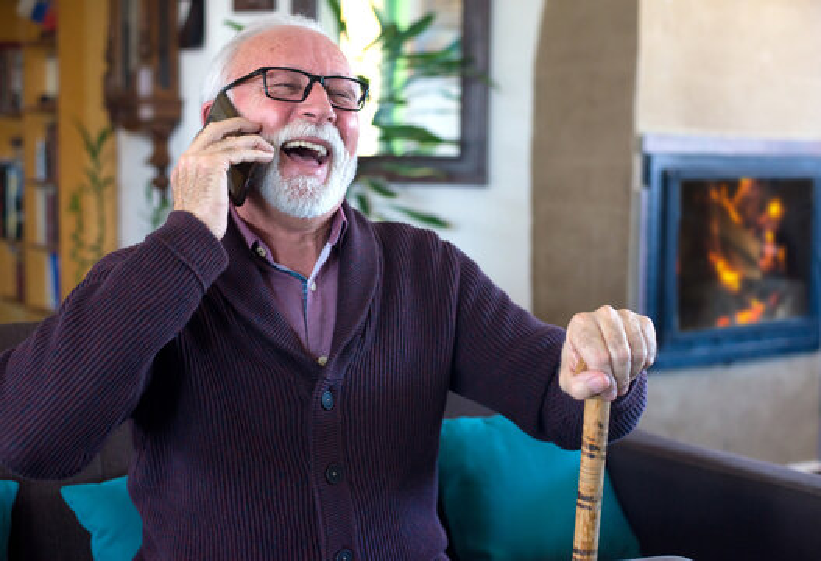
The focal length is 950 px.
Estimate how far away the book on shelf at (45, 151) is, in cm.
522.7
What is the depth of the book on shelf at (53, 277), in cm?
529.3
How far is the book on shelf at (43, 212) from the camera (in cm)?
532.8
